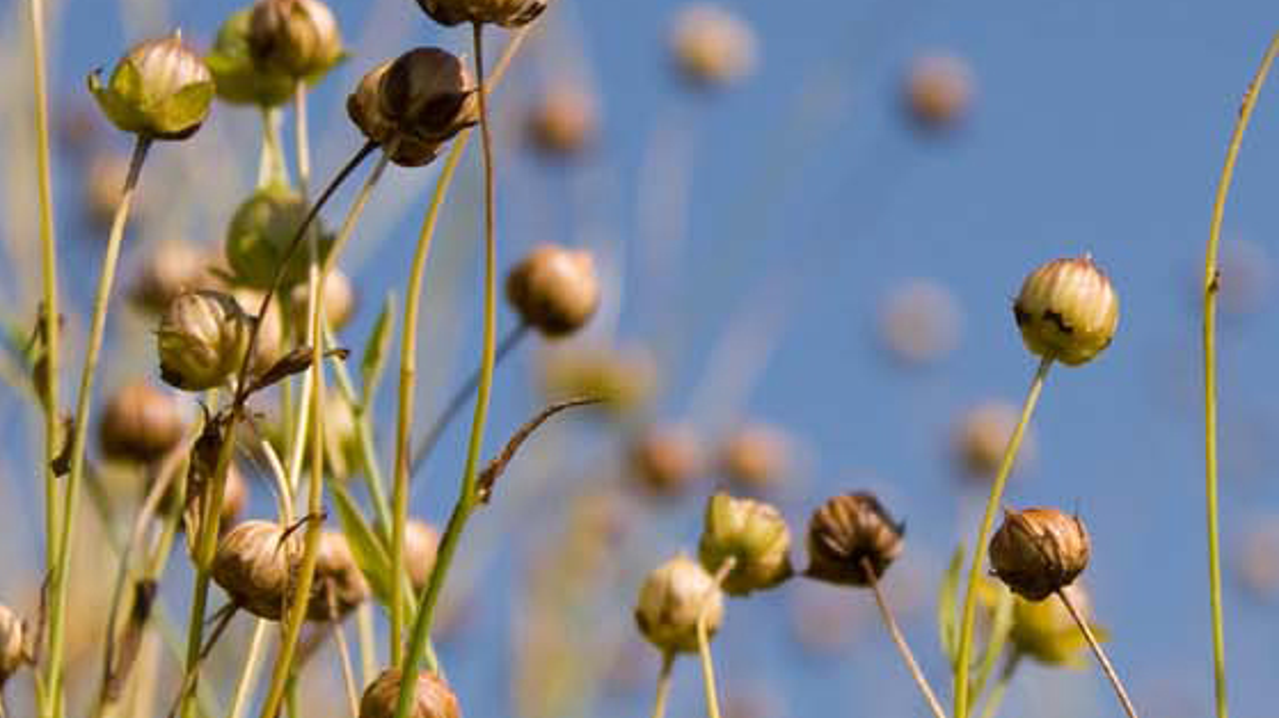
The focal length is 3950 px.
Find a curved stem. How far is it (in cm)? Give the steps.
Pixel: (984, 545)
Edge pixels: (957, 714), (1044, 357)
Span in the image = √((1044 - 957)² + (714 - 357)²) = 367 px
Physical span ≈ 2.4 cm
Distance = focal length × physical span / span in the image = 3950 × 2.4 / 367 = 25.8 cm
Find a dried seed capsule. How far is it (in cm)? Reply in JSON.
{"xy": [415, 104], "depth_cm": 26.3}
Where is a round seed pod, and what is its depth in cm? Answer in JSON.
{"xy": [1067, 312], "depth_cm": 26.8}
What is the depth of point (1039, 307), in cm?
26.8
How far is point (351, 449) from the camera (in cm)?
29.9
